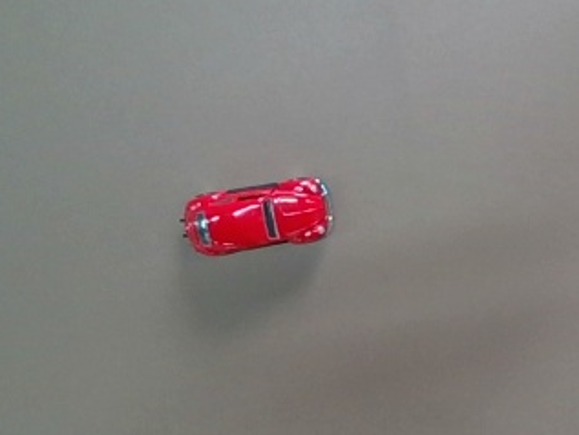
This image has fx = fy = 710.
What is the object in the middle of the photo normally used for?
It is normally used for play or for display as a collectible.
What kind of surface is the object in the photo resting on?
It is resting on a plain grey surface.
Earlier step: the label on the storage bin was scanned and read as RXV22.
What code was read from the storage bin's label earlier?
The code read from the storage bin's label was RXV22.
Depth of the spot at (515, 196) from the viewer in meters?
It's roughly 0.534 meters from the lens.
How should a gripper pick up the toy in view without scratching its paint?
Grip its sides gently
